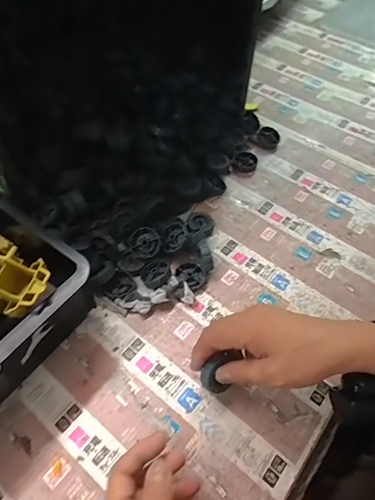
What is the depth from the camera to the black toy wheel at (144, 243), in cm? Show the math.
Opposite edges: (144, 226), (144, 259)
Actual size across the view ~ 4.2 cm
Apparent size = 259 - 226 = 33 px
Focal length ~ 370 px
Distance = focal length * actual size / apparent size = 370 * 4.2 / 33 = 47.1 cm
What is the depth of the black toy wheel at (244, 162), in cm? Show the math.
Opposite edges: (232, 162), (257, 162)
Actual size across the view ~ 4.1 cm
Apparent size = 257 - 232 = 25 px
Distance = focal length * actual size / apparent size = 370 * 4.1 / 25 = 60.7 cm
